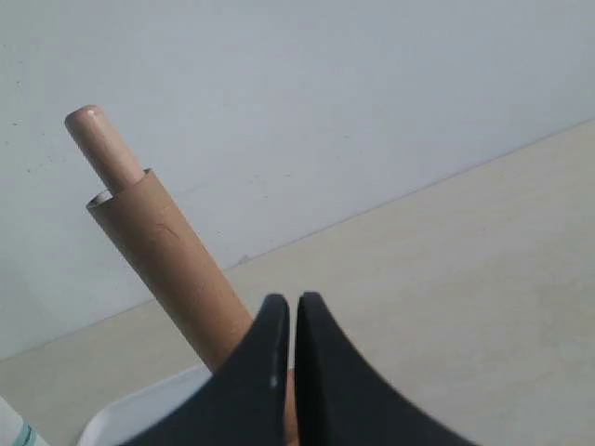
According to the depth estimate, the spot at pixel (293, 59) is 61 cm from the camera.
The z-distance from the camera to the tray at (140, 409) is 54 cm.
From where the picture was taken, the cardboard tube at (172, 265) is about 31 cm away.
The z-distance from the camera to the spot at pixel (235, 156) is 68 cm.
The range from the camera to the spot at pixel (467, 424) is 34 cm.
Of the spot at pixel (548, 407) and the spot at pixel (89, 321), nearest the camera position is the spot at pixel (548, 407).
